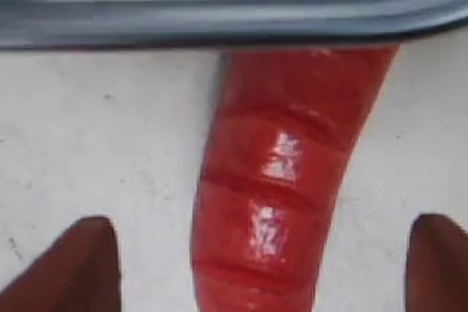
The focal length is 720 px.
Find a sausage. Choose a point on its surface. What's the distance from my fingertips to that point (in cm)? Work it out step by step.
Where the fingertips would meet: at (264, 271), depth ≈ 12.0 cm
Sausage: at (293, 107), depth ≈ 12.2 cm
Forward = object depth − fingertip depth = 12.2 − 12.0 = 0.2 cm
Right of the fingertips ≈ 0.5 cm
Down from the fingertips ≈ -2.7 cm
Straight-line distance = √(forward² + right² + down²) = √(0.2² + 0.5² + (-2.7)²) = 2.8 cm
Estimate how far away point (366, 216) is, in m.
0.162
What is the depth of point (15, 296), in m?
0.089
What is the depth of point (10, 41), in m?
0.086
